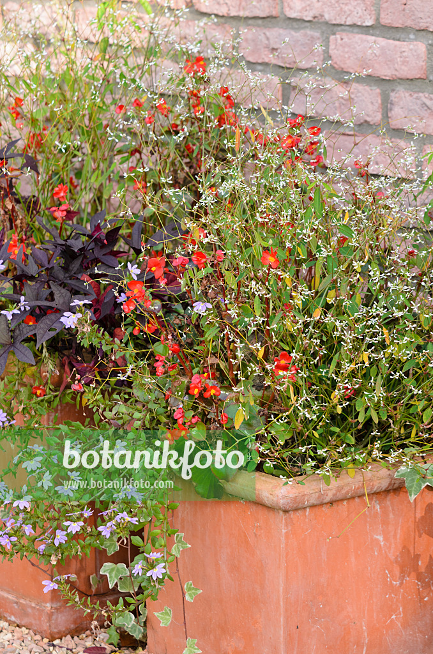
1. What's the range from the camera to the pink brick seen at (379, 55)?
1: 16.53 m
2: 1.79 m
3: 3.76 m
4: 7.88 m
2
